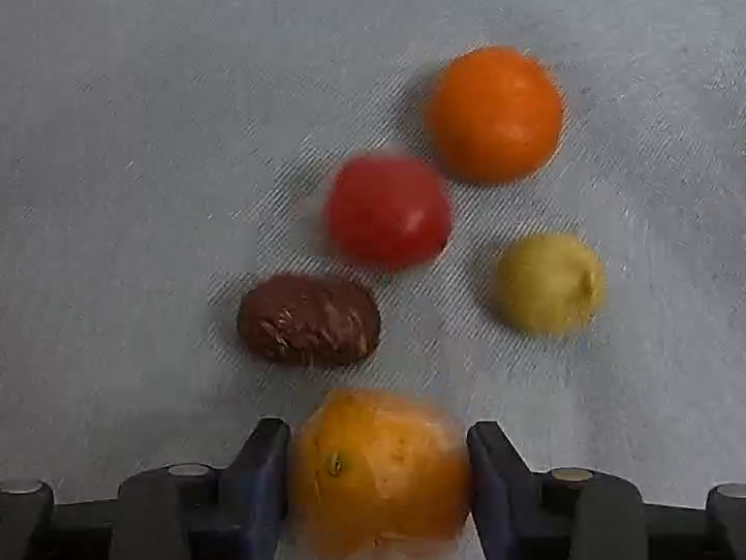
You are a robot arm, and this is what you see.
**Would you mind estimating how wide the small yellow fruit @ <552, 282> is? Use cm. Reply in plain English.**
It measures about 2.7 centimeters.

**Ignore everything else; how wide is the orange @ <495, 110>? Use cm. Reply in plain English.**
It's about 3.5 centimeters across.

